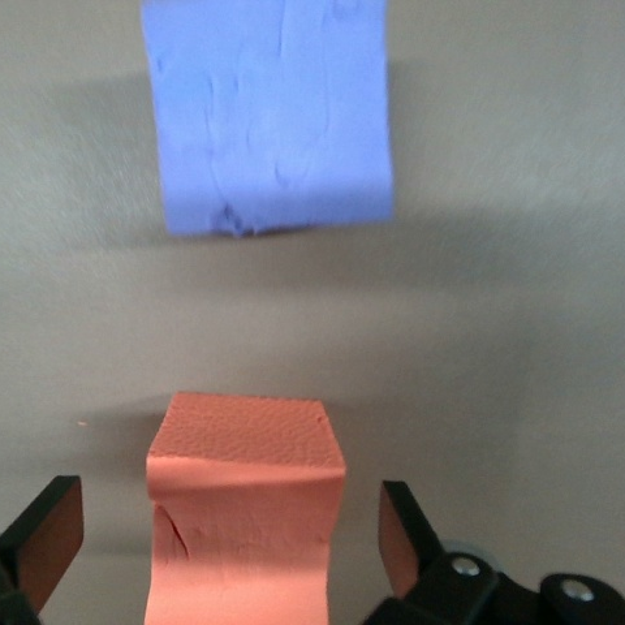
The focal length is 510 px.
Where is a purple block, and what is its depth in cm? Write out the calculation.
Location: (266, 111)
Edge pixels: (154, 119), (388, 110)
Apparent span = √((388 - 154)² + (119 - 110)²) = 234 px
True span ≈ 6.0 cm
Depth = focal length · true span / apparent span = 510 · 6.0 / 234 = 13.1 cm
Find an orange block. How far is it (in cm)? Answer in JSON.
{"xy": [246, 521], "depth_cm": 14.9}
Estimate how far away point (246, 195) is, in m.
0.133
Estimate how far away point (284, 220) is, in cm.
13.5
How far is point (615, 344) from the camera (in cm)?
20.4
